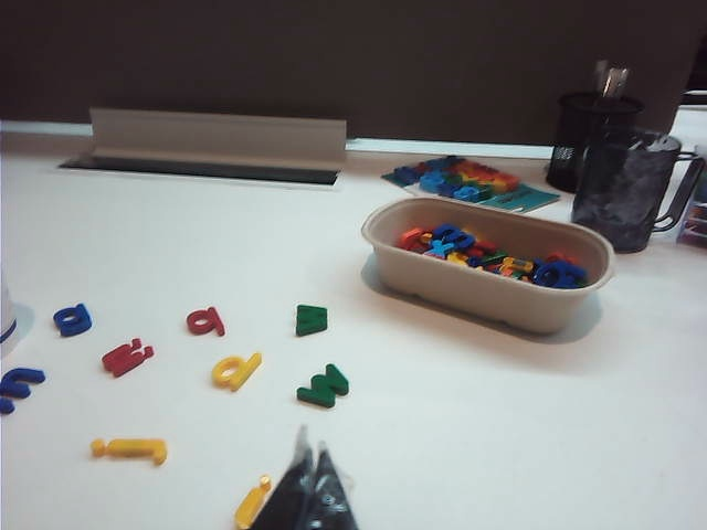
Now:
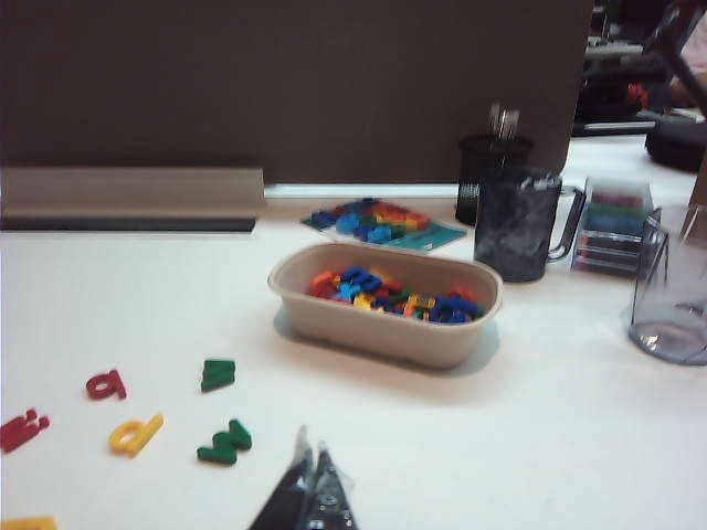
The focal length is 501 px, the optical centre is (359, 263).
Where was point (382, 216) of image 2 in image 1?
[469, 175]
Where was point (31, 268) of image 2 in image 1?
[126, 207]
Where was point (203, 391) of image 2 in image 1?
[298, 335]
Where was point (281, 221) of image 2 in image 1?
[361, 175]
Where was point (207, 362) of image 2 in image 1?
[300, 307]
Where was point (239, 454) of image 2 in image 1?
[337, 398]
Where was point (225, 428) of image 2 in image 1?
[322, 372]
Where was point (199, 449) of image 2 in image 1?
[298, 390]
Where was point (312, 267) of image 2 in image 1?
[401, 222]
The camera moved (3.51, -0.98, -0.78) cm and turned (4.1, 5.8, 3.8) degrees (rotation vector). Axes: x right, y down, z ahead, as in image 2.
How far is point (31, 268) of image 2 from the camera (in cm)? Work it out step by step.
Match in image 1: (126, 207)
Lens distortion: small
Without the rotation = (126, 207) rotated by (-4.1, -5.8, -3.8) degrees = (60, 259)
Shift in x = 60 - 31 = 29 px
Pixels from centre = 60 - 359 = -299 px
Depth = (focal length · move right - pixels from centre · move ahead) / shift = (501 · 3.51 - (-299) · (-0.78)) / 29 = (1758.51 - 233.22) / 29 = 1525.29 / 29 = 52.6 cm
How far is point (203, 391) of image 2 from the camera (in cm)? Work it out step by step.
Match in image 1: (298, 335)
Lens distortion: small
Without the rotation = (298, 335) rotated by (-4.1, -5.8, -3.8) degrees = (251, 379)
Shift in x = 251 - 203 = 48 px
Pixels from centre = 251 - 359 = -108 px
Depth = (focal length · move right - pixels from centre · move ahead) / shift = (501 · 3.51 - (-108) · (-0.78)) / 48 = (1758.51 - 84.24) / 48 = 1674.27 / 48 = 34.9 cm
